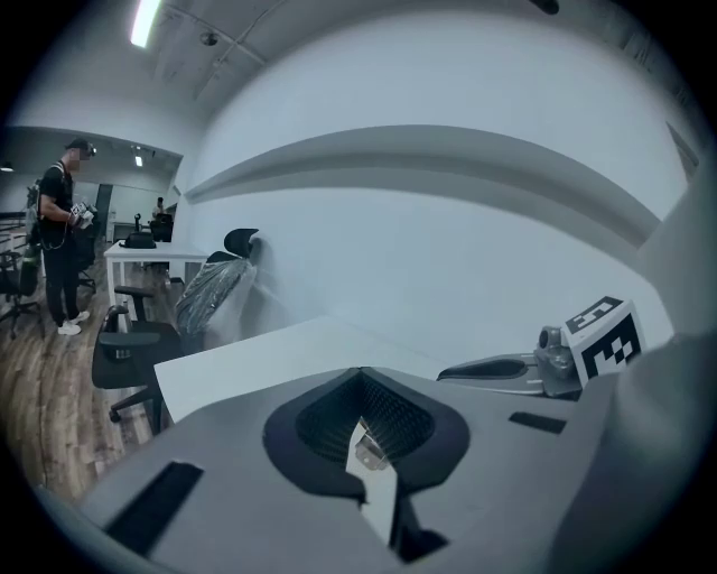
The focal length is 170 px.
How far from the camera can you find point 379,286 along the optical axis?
62.9 cm

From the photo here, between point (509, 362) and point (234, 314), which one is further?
point (234, 314)

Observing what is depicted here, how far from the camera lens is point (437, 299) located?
53.9cm

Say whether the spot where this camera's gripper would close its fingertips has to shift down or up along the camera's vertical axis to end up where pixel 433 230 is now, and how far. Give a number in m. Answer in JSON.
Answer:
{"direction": "up", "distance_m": 0.239}

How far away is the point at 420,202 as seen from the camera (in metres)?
0.54

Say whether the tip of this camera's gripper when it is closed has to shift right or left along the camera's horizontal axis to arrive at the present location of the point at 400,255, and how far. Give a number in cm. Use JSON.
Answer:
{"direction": "right", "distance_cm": 13.7}

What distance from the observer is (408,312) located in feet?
1.92

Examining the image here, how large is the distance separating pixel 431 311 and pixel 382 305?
0.587 ft

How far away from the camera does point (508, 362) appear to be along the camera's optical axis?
146 mm

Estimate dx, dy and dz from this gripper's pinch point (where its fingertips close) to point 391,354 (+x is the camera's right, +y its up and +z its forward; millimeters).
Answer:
(97, -174, 417)

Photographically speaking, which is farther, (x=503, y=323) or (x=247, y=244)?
(x=247, y=244)

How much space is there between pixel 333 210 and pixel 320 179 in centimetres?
19.0

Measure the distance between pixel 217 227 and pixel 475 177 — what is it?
1951mm

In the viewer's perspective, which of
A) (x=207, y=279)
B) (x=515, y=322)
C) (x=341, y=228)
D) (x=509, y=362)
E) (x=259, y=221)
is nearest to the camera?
(x=509, y=362)

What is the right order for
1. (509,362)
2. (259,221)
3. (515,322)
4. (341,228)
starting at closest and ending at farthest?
(509,362), (515,322), (341,228), (259,221)

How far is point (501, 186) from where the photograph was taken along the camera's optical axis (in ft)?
1.36

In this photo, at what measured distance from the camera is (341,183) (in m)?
0.68

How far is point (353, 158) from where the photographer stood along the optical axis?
64.1 cm

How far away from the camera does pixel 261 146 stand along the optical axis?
2.318ft

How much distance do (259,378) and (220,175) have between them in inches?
65.03

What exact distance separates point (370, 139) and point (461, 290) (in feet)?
2.03

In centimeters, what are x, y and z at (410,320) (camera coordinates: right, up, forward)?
(18.2, -12.4, 58.4)

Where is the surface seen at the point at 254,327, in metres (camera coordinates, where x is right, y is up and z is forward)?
(-0.717, -0.292, 1.038)

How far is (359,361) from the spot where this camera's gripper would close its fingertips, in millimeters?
380

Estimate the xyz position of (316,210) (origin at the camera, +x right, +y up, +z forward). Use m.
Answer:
(-0.201, 0.352, 0.742)

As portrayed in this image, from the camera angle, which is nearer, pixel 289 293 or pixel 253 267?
pixel 253 267

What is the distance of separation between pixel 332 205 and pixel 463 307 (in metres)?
0.66
